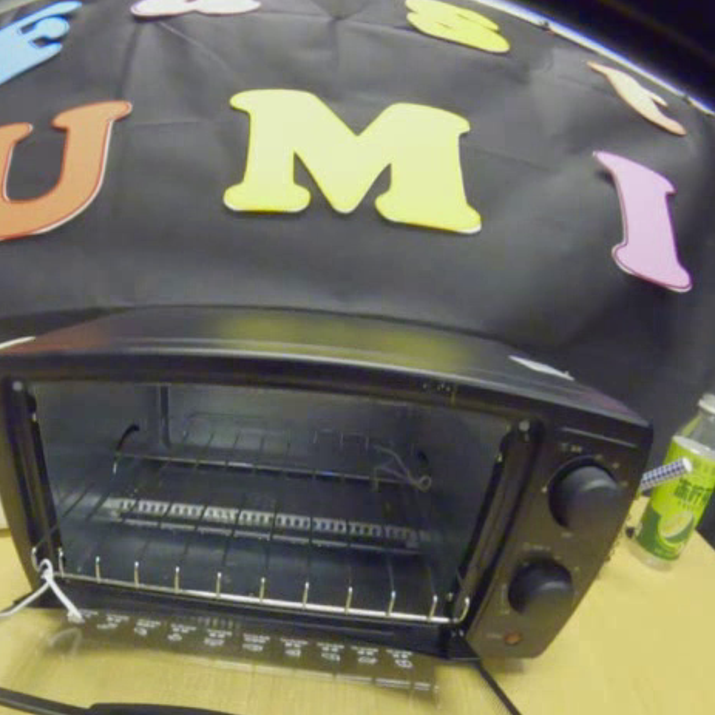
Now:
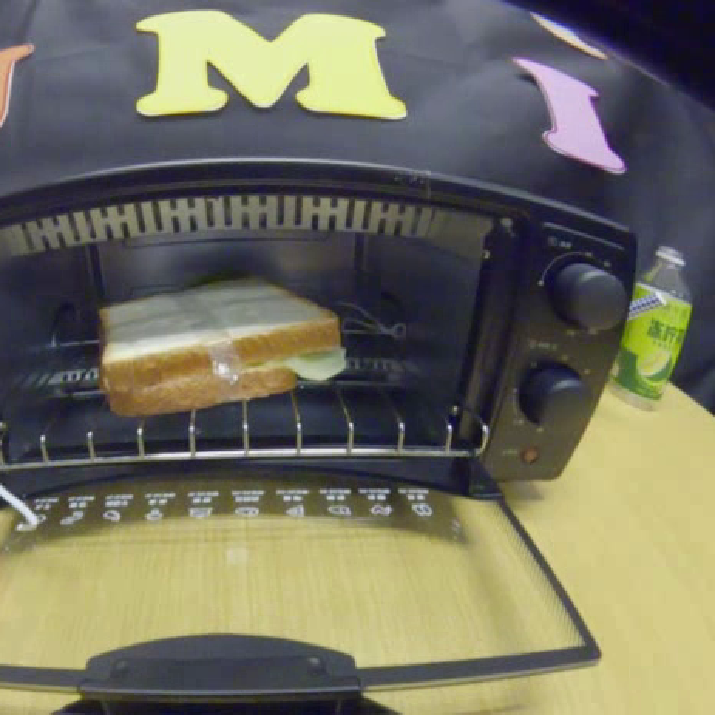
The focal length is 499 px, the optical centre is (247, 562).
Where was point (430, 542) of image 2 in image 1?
[405, 697]
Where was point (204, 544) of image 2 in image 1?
[217, 670]
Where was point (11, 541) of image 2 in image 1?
[57, 633]
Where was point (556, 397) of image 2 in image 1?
[542, 595]
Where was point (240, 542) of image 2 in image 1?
[246, 673]
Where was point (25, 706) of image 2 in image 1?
out of view
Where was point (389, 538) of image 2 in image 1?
[371, 689]
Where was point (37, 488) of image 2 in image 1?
[84, 600]
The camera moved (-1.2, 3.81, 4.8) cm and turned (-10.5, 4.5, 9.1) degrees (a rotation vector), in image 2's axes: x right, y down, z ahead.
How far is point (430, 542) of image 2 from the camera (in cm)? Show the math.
Same point in image 1: (405, 697)
Lens distortion: too large to triangulate
Depth by eye ≈ 24.1 cm
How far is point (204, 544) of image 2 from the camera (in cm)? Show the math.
Same point in image 1: (217, 670)
Lens distortion: too large to triangulate
Depth by eye ≈ 24.4 cm
